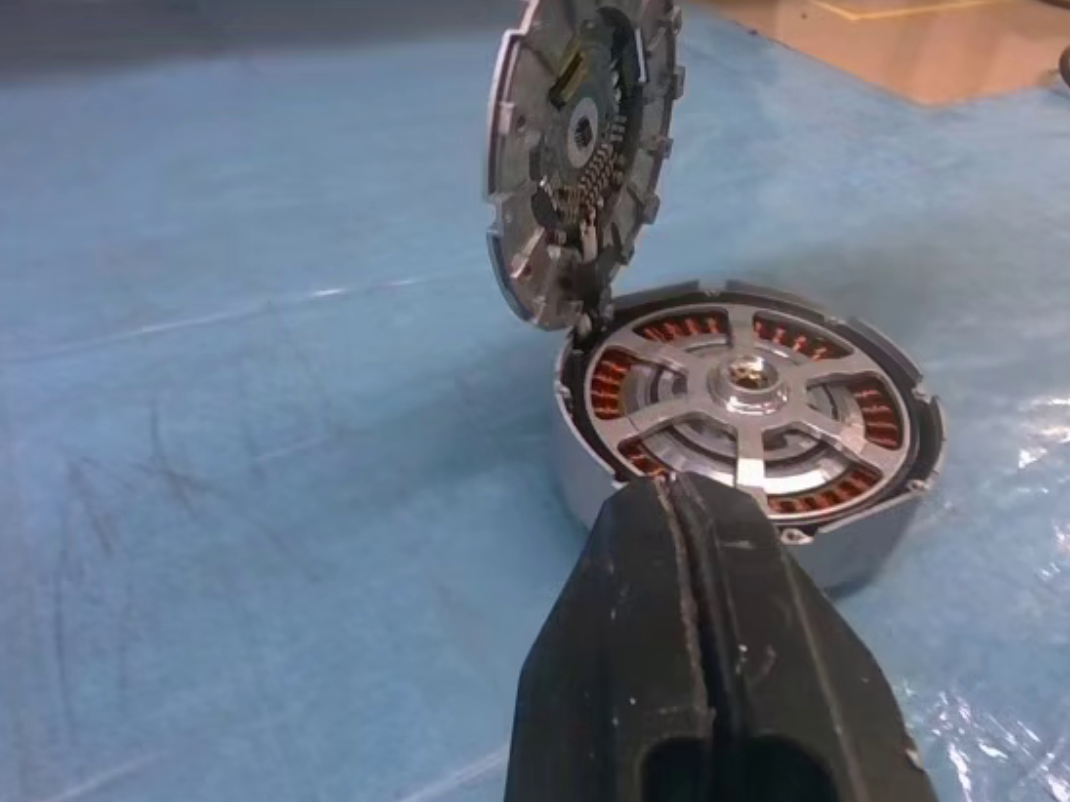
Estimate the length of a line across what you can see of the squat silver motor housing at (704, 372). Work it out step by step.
True size ≈ 13.6 cm
Edges: (504, 43), (835, 589)
Size in the image = √((835 - 504)² + (589 - 43)²) = 638 px
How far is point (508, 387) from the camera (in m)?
0.234
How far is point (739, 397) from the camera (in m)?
0.187
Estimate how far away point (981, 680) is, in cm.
16.9
